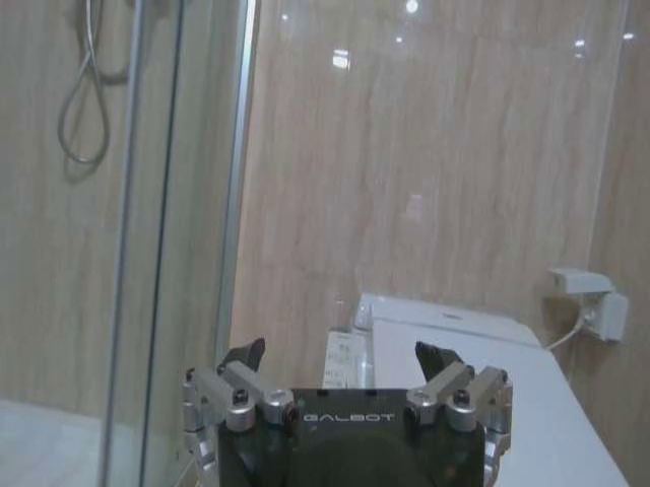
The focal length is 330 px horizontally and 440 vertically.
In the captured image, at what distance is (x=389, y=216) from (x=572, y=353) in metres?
0.631

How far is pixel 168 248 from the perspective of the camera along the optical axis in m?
0.626

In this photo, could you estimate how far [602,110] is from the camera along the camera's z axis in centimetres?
95.0

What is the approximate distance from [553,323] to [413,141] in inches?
22.88

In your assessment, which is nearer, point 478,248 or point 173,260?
point 173,260

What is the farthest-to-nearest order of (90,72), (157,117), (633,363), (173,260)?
(90,72) > (633,363) > (173,260) > (157,117)

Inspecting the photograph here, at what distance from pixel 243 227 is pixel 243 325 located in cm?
20.7

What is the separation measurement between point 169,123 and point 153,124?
3.7 centimetres

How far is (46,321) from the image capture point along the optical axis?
0.978 m

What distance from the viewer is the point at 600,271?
952 mm

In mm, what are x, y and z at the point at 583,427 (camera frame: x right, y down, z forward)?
(452, 240, 580)

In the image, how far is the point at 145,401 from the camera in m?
0.628

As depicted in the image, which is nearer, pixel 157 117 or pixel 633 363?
pixel 157 117

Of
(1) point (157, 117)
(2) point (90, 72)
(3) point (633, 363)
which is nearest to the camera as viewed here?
(1) point (157, 117)

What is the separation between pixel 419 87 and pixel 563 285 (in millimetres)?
570

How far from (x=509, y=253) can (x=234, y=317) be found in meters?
0.815

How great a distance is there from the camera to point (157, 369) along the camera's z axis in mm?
655

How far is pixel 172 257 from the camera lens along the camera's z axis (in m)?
0.656

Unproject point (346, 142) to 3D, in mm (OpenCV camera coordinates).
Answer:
(51, -221, 930)

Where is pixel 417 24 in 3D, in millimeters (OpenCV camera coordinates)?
(253, -473, 931)

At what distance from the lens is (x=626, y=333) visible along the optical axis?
0.848 m

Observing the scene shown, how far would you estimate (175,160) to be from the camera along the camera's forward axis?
0.599m
